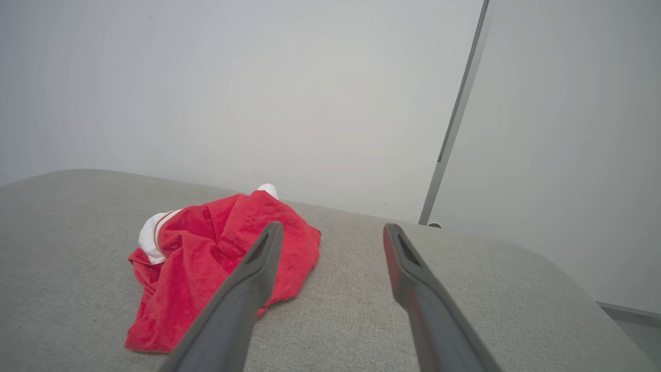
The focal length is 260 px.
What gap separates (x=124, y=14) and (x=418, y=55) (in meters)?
0.743

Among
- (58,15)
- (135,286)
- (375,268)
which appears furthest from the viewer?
(58,15)

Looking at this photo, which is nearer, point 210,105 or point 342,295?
point 342,295

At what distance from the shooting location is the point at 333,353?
0.229 m

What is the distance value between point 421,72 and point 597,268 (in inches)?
30.83

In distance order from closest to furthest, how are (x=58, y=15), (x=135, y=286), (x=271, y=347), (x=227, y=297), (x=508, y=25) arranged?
1. (x=227, y=297)
2. (x=271, y=347)
3. (x=135, y=286)
4. (x=508, y=25)
5. (x=58, y=15)

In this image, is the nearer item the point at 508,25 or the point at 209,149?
the point at 508,25

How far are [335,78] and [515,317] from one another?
558 mm

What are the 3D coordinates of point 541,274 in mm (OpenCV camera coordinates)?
(346, 144, 405)

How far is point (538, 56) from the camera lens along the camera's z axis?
0.554 metres

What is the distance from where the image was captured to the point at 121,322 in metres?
0.229

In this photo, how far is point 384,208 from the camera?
71.6cm

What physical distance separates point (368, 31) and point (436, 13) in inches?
5.67

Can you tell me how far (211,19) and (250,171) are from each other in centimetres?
38.9

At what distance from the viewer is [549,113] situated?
1.952 ft

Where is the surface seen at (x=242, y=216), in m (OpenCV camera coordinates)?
(-0.093, 0.033, 0.278)

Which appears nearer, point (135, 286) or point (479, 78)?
point (135, 286)

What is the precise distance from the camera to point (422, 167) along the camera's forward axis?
655 millimetres

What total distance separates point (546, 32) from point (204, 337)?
78.5 cm

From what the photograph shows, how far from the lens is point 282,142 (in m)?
0.694

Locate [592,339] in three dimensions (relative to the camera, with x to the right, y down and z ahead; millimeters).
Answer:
(316, 183, 286)

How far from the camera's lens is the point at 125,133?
2.506 feet

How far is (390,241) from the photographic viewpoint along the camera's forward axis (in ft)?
0.310
